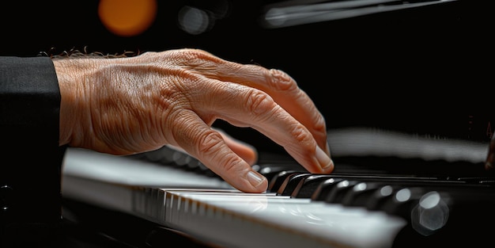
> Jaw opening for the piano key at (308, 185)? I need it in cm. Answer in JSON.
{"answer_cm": 1.0}
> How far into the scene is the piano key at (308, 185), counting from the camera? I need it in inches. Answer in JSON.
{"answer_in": 23.4}
